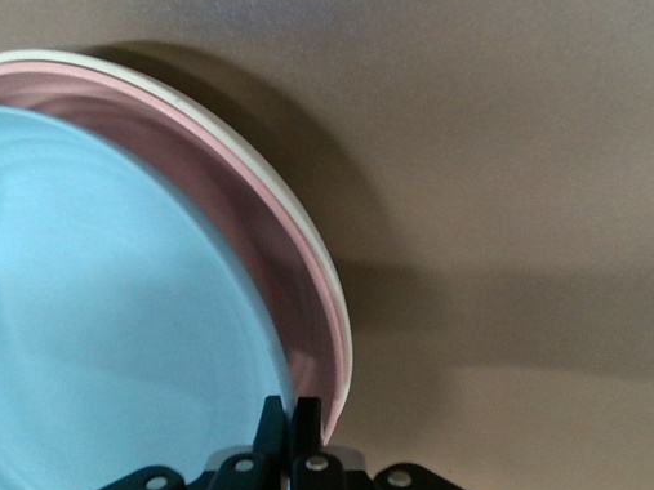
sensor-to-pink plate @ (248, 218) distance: 16.9 centimeters
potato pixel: not visible
